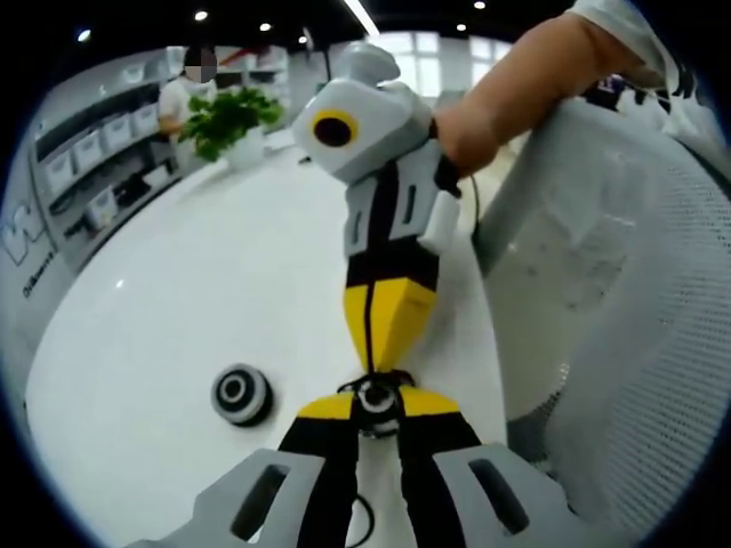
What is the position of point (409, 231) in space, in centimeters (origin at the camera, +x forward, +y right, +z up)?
(11.7, 1.9, 2.4)

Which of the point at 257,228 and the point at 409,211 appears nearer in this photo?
the point at 409,211

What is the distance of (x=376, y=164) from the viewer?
0.14 meters

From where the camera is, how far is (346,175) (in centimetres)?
14.9

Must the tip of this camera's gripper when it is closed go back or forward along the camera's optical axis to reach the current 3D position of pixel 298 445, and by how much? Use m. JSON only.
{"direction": "back", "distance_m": 0.052}

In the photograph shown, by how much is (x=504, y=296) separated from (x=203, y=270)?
133.5 cm

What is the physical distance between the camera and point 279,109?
573 mm

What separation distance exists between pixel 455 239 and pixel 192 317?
0.963 feet

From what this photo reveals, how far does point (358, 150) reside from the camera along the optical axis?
0.12m

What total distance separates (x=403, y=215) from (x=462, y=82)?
5.18 meters

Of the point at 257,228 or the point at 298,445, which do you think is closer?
the point at 298,445

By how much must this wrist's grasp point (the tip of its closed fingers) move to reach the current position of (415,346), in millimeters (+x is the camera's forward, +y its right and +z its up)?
(48, 27, 12)

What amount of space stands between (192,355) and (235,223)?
24.7 centimetres

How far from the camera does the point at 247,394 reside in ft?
0.40

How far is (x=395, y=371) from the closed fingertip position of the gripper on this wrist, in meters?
0.02

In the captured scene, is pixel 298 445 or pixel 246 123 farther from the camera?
pixel 246 123

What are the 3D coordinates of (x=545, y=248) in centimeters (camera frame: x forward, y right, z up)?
(130.6, 115.5, 21.1)

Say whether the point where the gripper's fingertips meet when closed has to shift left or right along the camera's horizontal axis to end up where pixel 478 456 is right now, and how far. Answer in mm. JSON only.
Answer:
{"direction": "right", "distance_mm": 26}

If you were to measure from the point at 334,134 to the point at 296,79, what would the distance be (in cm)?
490.2

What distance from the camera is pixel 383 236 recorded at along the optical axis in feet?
0.45

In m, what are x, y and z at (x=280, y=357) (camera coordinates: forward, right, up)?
(0.163, -0.067, -0.057)

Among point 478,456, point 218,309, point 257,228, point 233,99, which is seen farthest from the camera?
point 233,99

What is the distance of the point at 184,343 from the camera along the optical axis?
175 millimetres

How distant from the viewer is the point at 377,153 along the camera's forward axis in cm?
12.7

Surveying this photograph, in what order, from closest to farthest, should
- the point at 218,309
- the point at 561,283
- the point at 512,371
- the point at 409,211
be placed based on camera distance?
the point at 409,211 < the point at 218,309 < the point at 512,371 < the point at 561,283

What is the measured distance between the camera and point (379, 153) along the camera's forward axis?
0.419 feet

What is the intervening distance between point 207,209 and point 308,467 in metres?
0.55
